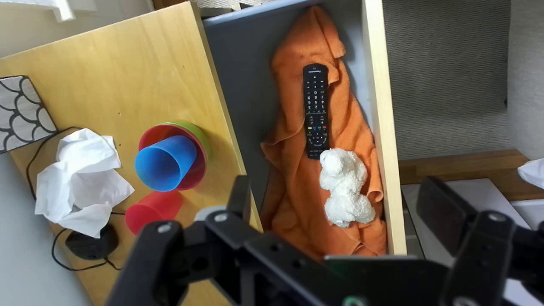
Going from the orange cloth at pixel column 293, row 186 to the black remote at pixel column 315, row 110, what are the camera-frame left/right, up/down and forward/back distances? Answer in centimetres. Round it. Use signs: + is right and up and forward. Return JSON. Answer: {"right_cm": 4, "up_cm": 17, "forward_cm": -8}
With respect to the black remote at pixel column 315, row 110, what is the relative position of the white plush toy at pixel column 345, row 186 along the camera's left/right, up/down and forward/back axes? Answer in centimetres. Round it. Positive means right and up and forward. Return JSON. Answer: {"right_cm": 6, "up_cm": -16, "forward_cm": -2}
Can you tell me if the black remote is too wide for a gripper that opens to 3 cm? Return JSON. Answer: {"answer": true}
